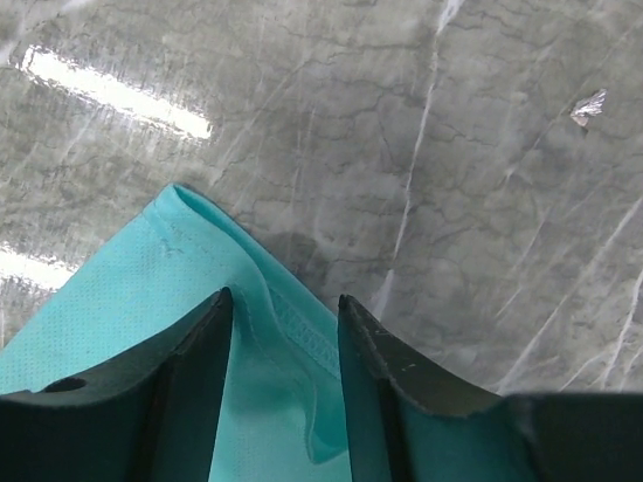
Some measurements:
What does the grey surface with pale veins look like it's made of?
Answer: It looks like polished marble or a marble-patterned covering.
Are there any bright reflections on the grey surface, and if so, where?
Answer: Yes, bright streaks on the left side
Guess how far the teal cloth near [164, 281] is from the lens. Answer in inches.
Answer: ~5.8 inches.
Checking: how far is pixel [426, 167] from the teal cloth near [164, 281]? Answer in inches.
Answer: ~3.7 inches.
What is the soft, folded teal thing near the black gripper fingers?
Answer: A piece of cloth
